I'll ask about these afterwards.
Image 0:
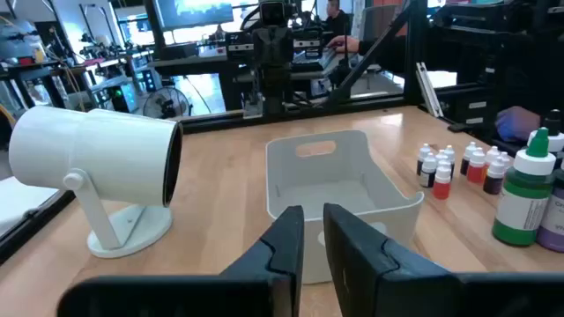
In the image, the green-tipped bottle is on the right.
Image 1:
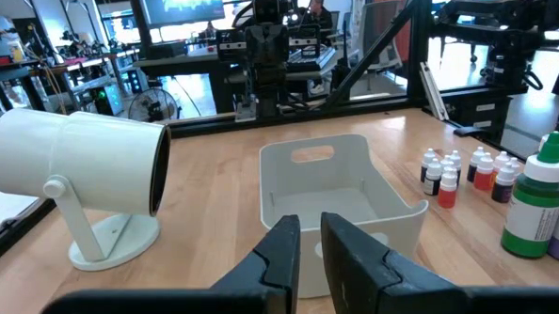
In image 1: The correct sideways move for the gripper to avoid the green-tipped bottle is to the left.
